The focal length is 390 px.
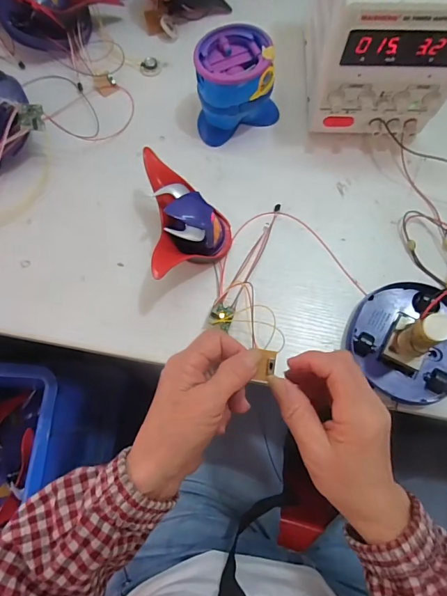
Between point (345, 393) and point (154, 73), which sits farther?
point (154, 73)

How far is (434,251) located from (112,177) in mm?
356

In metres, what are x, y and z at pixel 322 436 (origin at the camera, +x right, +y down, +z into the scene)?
(0.070, 0.097, 0.275)

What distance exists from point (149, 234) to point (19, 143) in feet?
0.554

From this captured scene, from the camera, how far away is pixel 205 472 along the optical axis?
0.499m

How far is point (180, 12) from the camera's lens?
19.85 inches

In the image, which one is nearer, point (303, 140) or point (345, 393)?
point (345, 393)

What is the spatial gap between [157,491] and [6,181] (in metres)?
0.358

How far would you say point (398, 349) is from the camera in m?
0.355

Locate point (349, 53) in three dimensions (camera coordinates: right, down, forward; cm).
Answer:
(11.2, -21.7, 34.9)

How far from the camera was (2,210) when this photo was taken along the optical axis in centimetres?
42.3

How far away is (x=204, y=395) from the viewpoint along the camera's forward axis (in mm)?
278

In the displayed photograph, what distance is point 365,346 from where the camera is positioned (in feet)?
1.208

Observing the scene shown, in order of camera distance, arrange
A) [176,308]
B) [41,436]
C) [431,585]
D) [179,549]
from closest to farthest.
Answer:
1. [431,585]
2. [176,308]
3. [179,549]
4. [41,436]

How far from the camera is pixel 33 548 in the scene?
266 millimetres

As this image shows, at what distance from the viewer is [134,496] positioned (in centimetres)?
26.5

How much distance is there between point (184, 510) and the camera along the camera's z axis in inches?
18.11

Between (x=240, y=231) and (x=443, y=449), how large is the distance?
0.454 m

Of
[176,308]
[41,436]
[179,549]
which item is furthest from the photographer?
[41,436]

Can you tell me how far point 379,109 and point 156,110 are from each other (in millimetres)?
249

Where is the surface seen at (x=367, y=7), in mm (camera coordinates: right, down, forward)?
(115, -231, 311)

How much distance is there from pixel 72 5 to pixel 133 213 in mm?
277
